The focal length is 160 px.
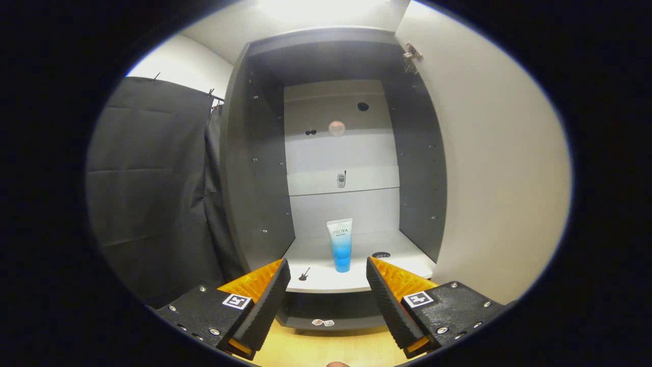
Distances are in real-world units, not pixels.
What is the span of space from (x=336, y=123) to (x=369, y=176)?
217 millimetres

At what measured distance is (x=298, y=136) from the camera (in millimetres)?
492

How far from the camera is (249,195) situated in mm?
273

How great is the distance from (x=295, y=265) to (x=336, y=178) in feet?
0.996

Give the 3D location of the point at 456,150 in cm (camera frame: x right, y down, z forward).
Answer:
(18.8, -5.9, 18.6)

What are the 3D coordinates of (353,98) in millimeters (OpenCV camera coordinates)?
(78, -337, 477)

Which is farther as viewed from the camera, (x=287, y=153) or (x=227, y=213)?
(x=287, y=153)

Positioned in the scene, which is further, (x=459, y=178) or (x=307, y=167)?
(x=307, y=167)

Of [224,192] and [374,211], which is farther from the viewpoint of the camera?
[374,211]

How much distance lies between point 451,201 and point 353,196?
306mm

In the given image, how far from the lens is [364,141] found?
0.489 meters

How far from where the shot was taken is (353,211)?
0.492 m

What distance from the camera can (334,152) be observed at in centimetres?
49.1

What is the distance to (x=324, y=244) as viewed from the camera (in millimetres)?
423

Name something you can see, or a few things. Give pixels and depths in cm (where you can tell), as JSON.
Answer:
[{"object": "small guitar-shaped sticker", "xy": [303, 276], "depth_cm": 26.0}, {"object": "open cabinet", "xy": [254, 168]}, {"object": "wooden counter", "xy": [326, 346]}, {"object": "tube", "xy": [341, 244], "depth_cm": 28.1}, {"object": "cabinet door", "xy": [489, 168]}, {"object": "small phone-shaped sticker", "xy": [342, 180], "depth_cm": 49.2}]

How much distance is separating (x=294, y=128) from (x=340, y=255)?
439 mm

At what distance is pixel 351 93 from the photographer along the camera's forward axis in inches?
18.67

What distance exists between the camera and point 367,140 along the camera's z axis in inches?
19.23
